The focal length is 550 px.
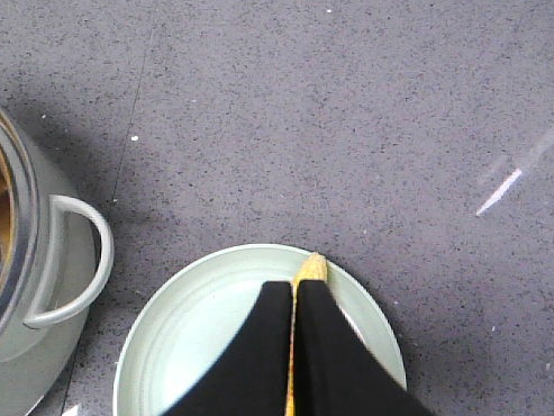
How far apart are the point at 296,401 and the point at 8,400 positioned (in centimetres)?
27.9

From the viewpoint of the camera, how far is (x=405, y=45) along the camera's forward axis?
1.738 ft

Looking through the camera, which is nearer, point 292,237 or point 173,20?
point 292,237

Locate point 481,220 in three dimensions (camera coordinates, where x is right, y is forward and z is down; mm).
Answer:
(173, 467, 11)

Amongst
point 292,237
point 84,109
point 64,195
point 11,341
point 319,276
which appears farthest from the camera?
point 84,109

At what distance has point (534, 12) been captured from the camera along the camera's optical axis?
55.2cm

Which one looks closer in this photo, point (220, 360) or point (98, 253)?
point (220, 360)

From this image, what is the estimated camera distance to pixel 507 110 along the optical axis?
0.509m

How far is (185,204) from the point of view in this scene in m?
0.457

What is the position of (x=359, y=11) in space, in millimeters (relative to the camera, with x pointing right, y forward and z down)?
(81, 541, -194)

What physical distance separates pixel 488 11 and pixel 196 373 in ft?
1.446

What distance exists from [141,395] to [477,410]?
0.241 m

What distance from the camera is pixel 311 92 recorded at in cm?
50.4

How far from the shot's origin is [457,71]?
522mm

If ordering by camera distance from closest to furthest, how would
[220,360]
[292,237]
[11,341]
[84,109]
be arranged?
[220,360], [11,341], [292,237], [84,109]

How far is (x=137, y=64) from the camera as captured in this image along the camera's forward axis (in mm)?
505

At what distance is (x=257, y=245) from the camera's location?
0.416 metres

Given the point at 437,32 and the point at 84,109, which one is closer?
the point at 84,109

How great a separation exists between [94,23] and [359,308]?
352mm

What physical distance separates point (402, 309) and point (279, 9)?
12.09 inches

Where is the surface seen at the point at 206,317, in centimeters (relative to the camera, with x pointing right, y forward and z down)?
(-5.2, 41.5, 8.0)

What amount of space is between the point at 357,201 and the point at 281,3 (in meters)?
0.219

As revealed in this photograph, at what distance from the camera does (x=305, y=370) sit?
0.094m
